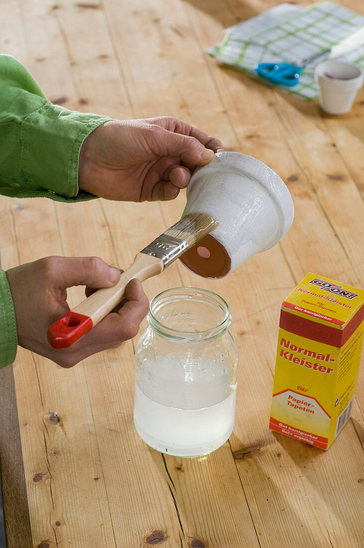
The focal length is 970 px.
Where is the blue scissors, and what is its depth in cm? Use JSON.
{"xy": [285, 70], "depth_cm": 146.8}
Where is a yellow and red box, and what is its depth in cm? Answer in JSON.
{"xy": [317, 359], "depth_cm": 80.3}
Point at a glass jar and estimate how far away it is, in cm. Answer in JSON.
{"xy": [186, 374], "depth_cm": 82.6}
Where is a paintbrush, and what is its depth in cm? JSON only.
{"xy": [138, 270], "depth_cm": 76.1}
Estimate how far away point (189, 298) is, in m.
0.866
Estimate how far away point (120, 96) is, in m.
1.414
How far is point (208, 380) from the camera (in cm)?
82.9
